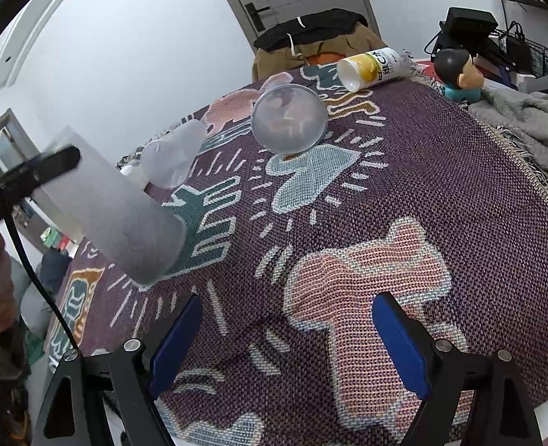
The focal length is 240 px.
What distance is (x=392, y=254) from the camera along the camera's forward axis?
15.0 cm

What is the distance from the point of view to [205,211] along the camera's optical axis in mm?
286

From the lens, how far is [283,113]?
0.25m

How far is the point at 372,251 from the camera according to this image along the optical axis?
0.16 meters

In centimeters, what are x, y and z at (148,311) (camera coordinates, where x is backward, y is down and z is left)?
(-21.7, 9.0, 13.2)

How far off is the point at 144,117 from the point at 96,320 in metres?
2.00

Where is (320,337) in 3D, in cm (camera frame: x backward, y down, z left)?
(-13.8, 7.2, -2.9)

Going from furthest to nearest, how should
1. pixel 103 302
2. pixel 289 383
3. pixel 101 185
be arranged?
1. pixel 103 302
2. pixel 101 185
3. pixel 289 383

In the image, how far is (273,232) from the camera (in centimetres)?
21.4

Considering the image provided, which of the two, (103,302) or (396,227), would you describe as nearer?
(396,227)

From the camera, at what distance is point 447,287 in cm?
12.1

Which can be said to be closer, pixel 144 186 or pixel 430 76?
pixel 430 76

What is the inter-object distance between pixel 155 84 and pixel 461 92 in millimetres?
1992

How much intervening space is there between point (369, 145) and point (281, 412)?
26.0 cm

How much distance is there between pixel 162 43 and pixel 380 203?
194.0 centimetres

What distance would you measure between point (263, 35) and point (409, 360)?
1.20 meters

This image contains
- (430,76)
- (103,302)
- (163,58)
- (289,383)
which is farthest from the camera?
(163,58)

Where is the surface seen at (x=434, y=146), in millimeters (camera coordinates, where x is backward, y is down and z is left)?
(-197, -79, -161)

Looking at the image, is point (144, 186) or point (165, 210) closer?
point (165, 210)

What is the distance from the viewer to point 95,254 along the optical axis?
0.37 m

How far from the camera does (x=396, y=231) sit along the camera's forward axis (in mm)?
160

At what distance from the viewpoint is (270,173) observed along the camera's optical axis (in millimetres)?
281

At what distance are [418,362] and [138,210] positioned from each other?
0.691 feet
